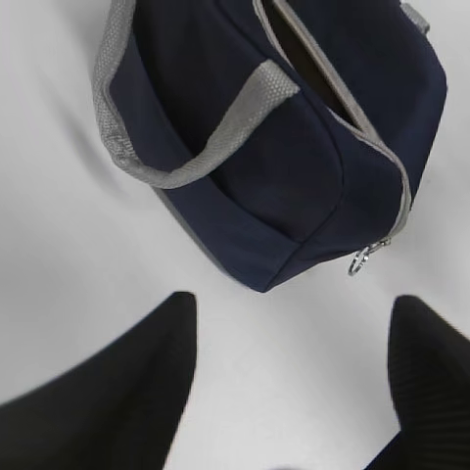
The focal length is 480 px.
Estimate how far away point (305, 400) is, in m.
0.371
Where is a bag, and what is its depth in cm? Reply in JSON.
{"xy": [280, 117], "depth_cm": 22.6}
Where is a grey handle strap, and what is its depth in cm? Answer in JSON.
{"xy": [268, 87], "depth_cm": 21.8}
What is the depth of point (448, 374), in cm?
8.5
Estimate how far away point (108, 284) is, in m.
0.369
